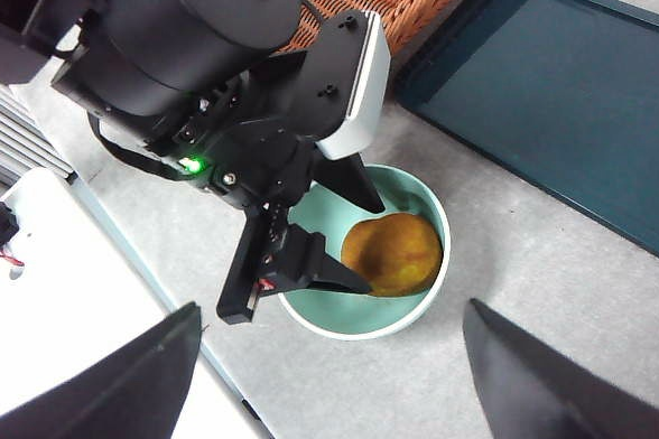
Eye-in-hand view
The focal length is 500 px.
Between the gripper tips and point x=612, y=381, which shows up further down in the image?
point x=612, y=381

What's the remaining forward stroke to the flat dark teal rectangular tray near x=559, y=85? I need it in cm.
28.1cm

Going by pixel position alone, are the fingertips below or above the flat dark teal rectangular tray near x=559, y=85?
below

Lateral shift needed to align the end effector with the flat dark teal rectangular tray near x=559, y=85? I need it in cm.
right: 17.1cm

